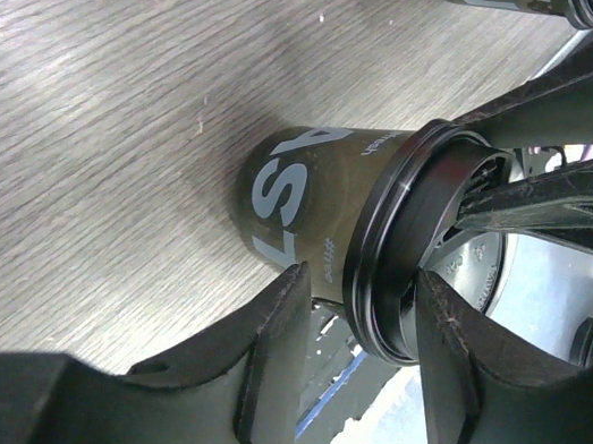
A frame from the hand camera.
Compute the depth of the spot at column 568, row 107 in camera coordinates. In millimetres, please. Answer: 150 mm
Say how far the spot at column 271, row 305 is from the spot at column 195, row 321. In millimetres, please. Answer: 128 mm
Range to the spot at column 195, row 321, in millimetres? Answer: 227 mm
The spot at column 230, row 93 — depth, in millimetres? Answer: 207 mm
whats closer to the camera the spot at column 1, row 14 or the spot at column 271, row 305 Answer: the spot at column 271, row 305
camera to the spot at column 51, row 36 distance pls
In millimetres, please. Answer: 163 mm
What's the distance between the spot at column 51, row 36 and the spot at column 230, row 93, in millimetres? Answer: 66 mm
